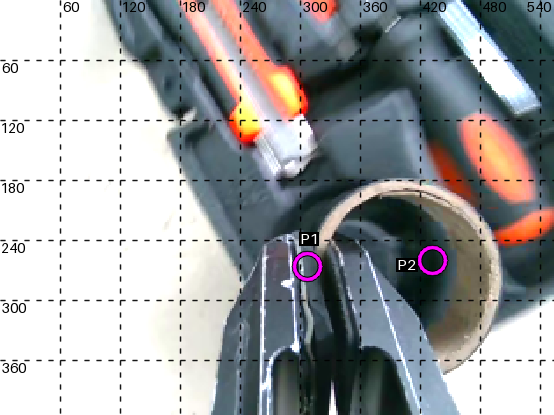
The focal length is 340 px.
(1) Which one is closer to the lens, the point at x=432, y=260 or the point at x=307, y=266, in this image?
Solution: the point at x=307, y=266
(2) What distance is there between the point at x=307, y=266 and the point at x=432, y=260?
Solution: 0.048 m
